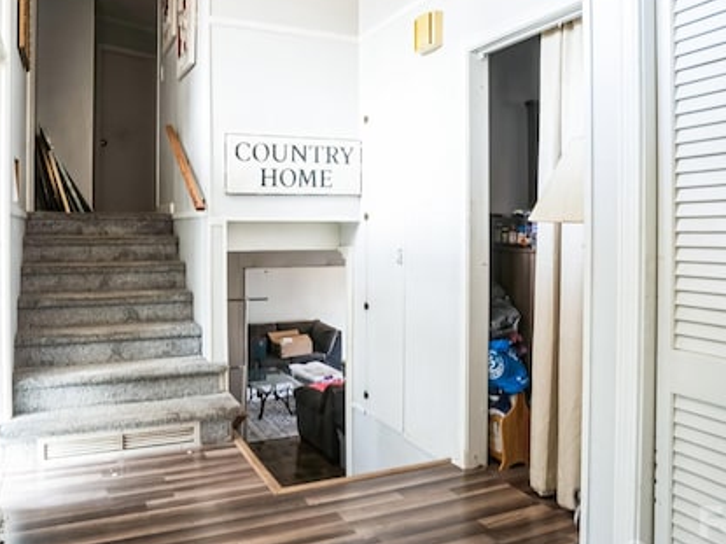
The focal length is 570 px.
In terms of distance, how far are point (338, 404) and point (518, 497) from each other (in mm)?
2828

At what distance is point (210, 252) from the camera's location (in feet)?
13.0

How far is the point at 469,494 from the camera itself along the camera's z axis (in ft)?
10.1

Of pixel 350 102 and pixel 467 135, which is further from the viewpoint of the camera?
pixel 350 102

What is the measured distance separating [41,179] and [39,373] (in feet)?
8.73

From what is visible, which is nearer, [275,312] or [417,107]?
[417,107]

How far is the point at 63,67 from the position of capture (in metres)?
6.08

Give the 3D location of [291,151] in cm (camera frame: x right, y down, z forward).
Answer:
(-53, -89, 416)

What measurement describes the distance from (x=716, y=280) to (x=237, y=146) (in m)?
3.25

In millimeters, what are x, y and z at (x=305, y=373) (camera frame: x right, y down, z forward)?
(-784, 1331, 7679)

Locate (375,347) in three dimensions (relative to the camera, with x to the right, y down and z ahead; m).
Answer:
(0.08, 0.55, 4.34)

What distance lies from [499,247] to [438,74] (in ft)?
4.61

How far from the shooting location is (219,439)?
3.63 m

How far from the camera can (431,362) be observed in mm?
3645

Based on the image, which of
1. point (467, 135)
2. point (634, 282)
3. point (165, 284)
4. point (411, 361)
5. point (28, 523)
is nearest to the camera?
point (634, 282)

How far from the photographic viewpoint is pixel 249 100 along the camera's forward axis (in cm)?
402

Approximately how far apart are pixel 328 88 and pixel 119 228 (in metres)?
2.23

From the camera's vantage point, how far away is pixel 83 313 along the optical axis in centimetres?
410

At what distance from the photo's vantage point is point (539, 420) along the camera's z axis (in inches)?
124

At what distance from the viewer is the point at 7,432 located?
3.14 metres

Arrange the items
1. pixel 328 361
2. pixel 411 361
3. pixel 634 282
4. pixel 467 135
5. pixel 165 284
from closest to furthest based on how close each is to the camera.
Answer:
pixel 634 282
pixel 467 135
pixel 411 361
pixel 165 284
pixel 328 361

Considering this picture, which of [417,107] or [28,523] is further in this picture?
[417,107]

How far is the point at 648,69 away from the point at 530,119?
331 centimetres
